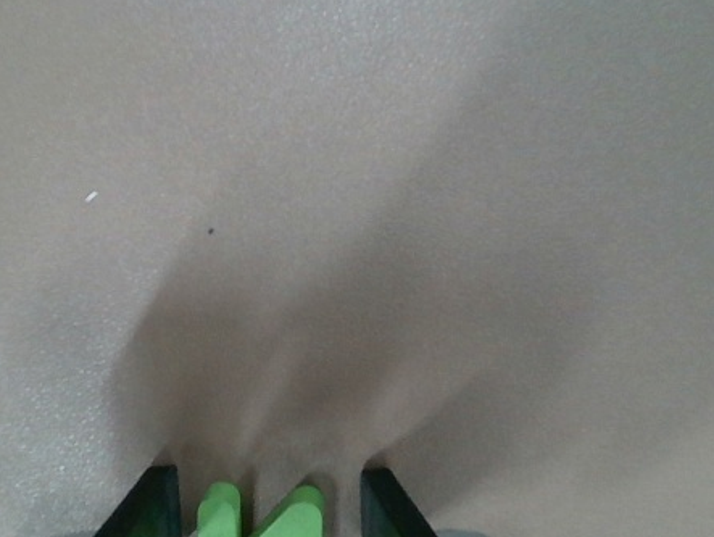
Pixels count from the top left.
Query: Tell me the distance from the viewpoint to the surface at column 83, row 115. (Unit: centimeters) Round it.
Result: 13 centimeters
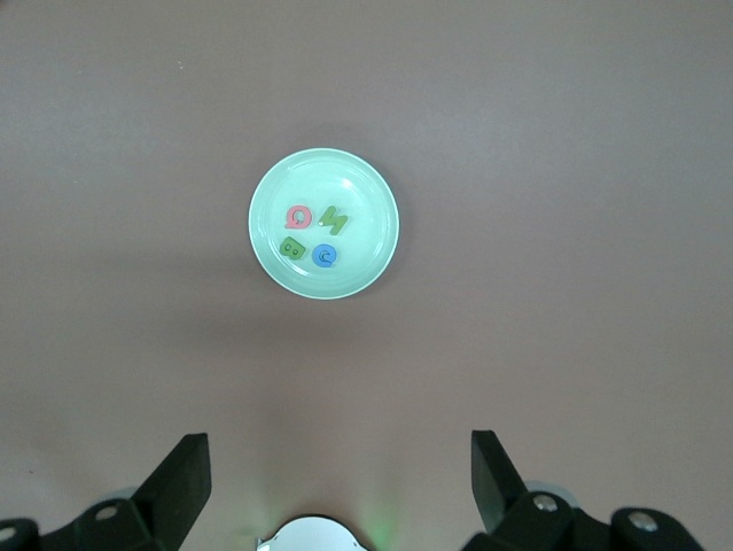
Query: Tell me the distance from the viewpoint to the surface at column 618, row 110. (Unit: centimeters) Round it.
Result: 56 centimeters
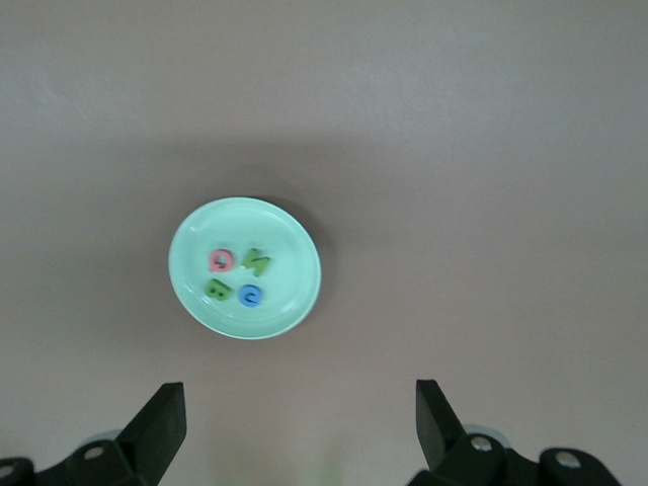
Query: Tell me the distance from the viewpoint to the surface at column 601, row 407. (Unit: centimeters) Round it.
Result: 58 centimeters
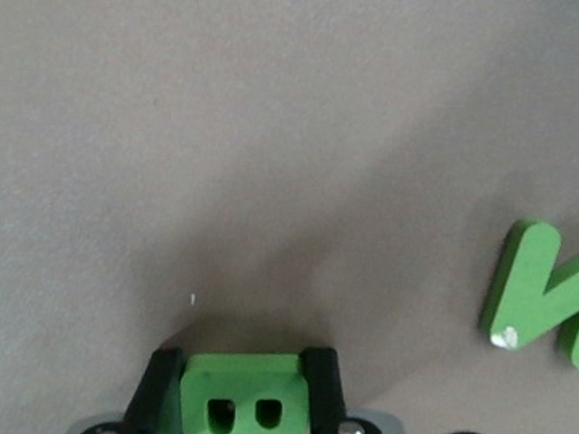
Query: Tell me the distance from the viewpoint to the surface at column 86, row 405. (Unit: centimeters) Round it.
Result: 17 centimeters
